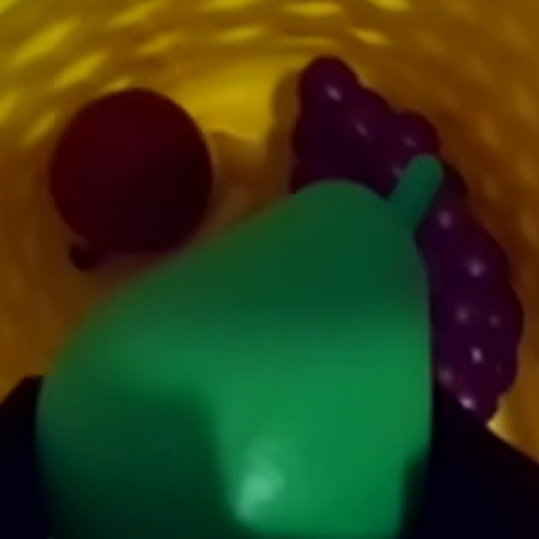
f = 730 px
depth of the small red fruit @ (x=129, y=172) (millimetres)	215
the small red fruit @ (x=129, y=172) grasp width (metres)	0.049
